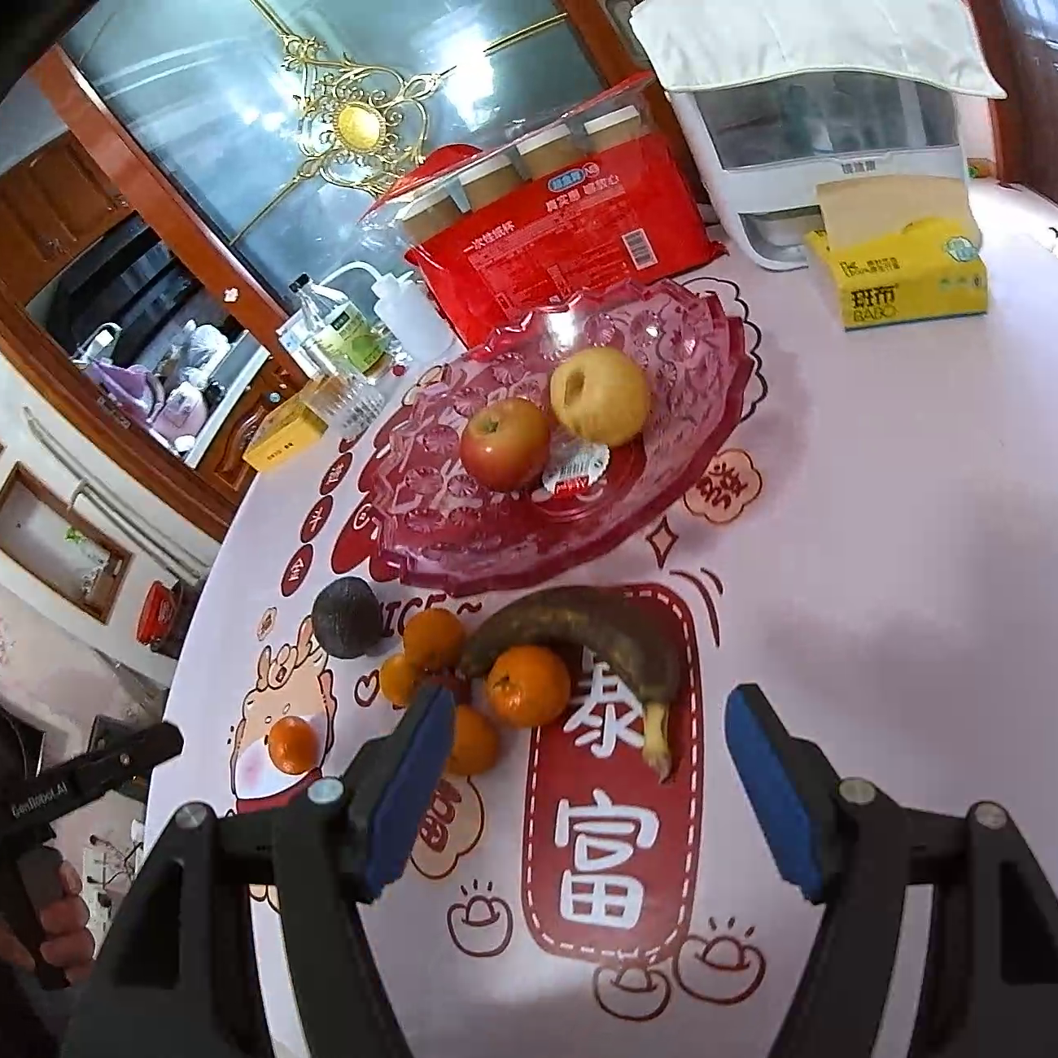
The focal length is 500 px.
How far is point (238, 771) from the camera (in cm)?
36.0
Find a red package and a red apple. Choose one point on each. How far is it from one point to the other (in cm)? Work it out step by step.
Red package: at (617, 215), depth: about 38.9 cm
Red apple: at (504, 439), depth: about 32.9 cm
Offset across the image: about 25.9 cm
Depth offset = 38.9 - 32.9 = 6.0 cm
Total distance = sqrt(offset across the image^2 + depth offset^2) = sqrt(25.9^2 + 6.0^2) = 26.6 cm
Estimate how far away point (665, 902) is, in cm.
19.1
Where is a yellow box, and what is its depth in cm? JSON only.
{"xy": [924, 269], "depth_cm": 25.2}
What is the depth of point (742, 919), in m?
0.172
